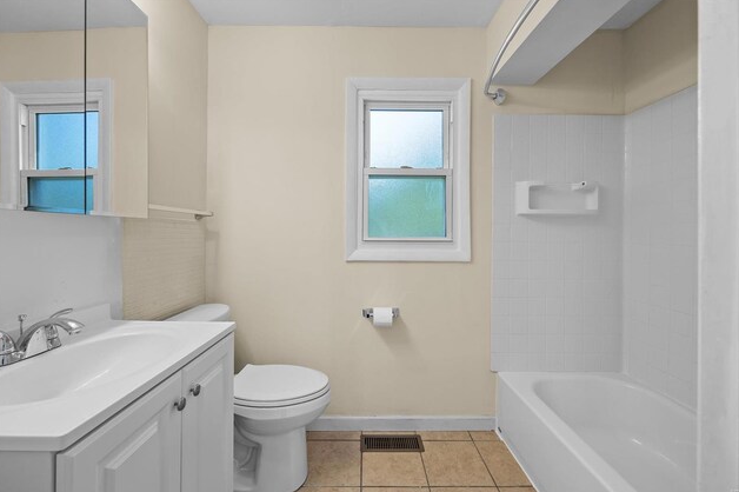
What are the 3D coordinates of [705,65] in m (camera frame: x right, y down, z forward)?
(0.29, -0.16, 0.33)

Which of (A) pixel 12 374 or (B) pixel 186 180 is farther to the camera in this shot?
(B) pixel 186 180

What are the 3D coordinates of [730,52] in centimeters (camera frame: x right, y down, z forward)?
(29, -16, 31)

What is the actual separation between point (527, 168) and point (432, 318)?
1.02 metres

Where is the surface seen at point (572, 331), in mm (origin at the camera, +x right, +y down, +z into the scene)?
(1173, 493, 2204)

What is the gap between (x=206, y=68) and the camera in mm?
2155

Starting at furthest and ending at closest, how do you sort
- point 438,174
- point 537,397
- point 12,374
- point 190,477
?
point 438,174 → point 537,397 → point 190,477 → point 12,374

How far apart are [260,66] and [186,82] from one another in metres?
0.43

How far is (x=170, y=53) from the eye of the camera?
1805 mm

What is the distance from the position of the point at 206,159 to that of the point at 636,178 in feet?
7.95

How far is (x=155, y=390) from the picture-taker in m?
0.93

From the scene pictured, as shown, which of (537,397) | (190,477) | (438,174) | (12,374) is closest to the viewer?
(12,374)

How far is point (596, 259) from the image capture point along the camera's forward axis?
2.20 metres

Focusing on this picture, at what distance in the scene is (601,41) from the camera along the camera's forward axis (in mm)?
2183

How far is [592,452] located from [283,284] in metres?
1.63

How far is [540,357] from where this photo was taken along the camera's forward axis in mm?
2197

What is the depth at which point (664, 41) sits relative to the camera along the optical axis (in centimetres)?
193

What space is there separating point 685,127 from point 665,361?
3.79ft

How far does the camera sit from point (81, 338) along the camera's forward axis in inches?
47.5

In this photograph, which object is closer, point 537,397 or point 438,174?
point 537,397

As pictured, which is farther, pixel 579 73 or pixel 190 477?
pixel 579 73

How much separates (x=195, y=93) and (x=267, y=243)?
0.89 m

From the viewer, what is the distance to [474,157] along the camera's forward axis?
2.20m
